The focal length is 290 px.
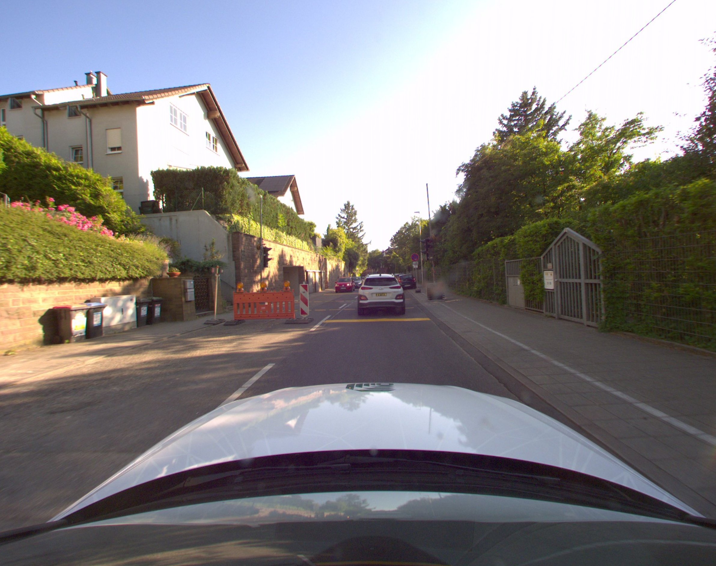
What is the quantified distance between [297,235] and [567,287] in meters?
23.7

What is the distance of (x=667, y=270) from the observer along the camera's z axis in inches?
221

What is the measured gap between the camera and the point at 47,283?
7469 mm

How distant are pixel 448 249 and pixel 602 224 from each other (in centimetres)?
1597

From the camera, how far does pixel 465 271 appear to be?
1651cm

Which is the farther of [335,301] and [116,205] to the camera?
[335,301]

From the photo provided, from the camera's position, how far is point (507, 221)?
14325mm

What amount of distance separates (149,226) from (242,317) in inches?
291

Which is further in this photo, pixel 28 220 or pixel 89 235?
pixel 89 235

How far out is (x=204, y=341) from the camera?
7.30 metres

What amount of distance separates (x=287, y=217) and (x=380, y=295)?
16.6 metres

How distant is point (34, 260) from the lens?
6.85 m

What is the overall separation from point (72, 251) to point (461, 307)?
12.2m

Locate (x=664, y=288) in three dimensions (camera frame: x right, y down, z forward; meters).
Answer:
(5.82, 0.10, 5.37)

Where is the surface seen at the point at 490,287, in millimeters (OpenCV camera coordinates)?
(5987, 180, 12942)

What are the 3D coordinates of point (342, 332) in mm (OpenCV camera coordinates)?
(-418, 1318, 7994)

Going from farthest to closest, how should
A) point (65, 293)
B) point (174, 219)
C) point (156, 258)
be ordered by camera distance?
point (174, 219) > point (156, 258) > point (65, 293)

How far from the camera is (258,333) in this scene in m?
8.19

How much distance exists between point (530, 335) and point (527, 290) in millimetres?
3543

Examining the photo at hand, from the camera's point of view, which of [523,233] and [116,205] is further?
[116,205]

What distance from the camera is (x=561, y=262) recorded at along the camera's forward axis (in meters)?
7.52

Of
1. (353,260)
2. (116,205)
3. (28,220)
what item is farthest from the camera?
(353,260)

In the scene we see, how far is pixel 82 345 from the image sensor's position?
7072mm
